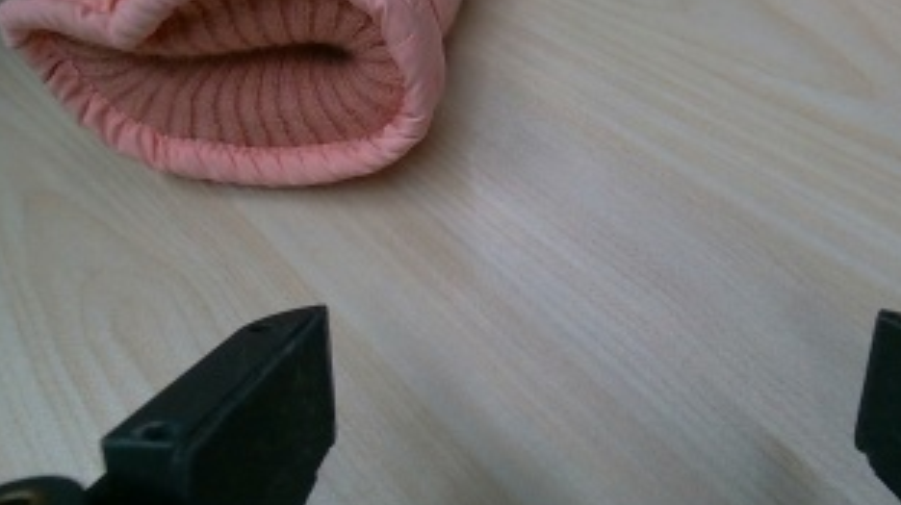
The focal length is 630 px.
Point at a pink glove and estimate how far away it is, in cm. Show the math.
Position in the image: (244, 56)
Edge pixels: (33, 63), (443, 63)
Span in the image = 443 - 33 = 410 px
Real span ≈ 9.5 cm
Distance = focal length × real span / span in the image = 630 × 9.5 / 410 = 14.6 cm
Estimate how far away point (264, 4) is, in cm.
13.6
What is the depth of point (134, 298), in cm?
15.0
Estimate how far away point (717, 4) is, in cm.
17.8
